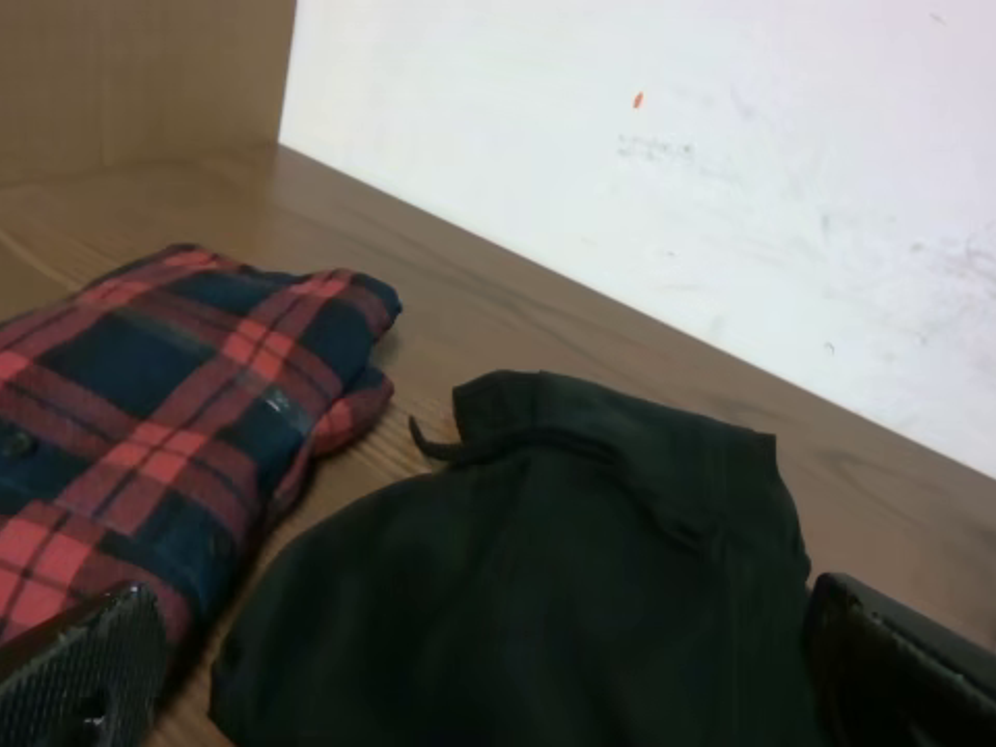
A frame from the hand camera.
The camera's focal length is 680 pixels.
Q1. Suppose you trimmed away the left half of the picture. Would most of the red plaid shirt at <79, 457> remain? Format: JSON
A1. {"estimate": "no"}

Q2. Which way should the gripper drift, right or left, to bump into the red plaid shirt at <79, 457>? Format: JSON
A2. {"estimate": "left"}

